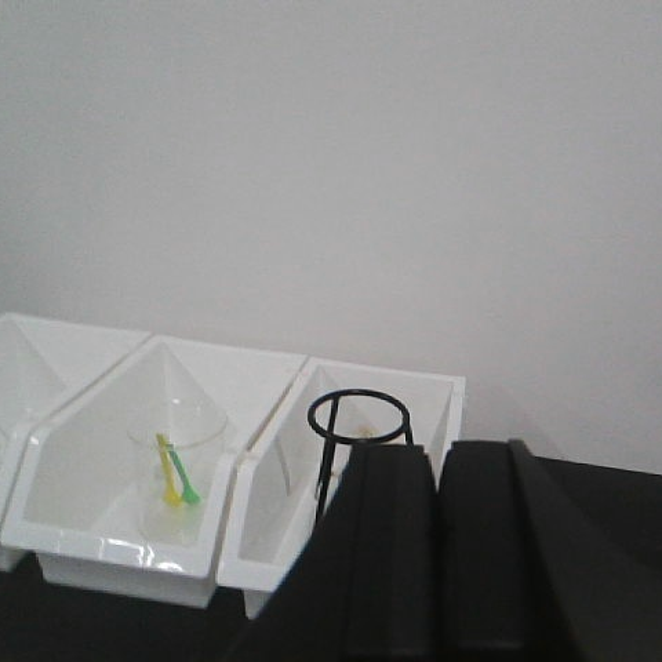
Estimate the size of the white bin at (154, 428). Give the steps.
Actual span ≈ 24.1 cm
Edges: (92, 588), (190, 340)
Apparent span = √((190 − 92)² + (588 − 340)²) = 267 px
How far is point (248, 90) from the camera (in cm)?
65.1
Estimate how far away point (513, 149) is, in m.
0.641
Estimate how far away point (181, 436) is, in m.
0.669
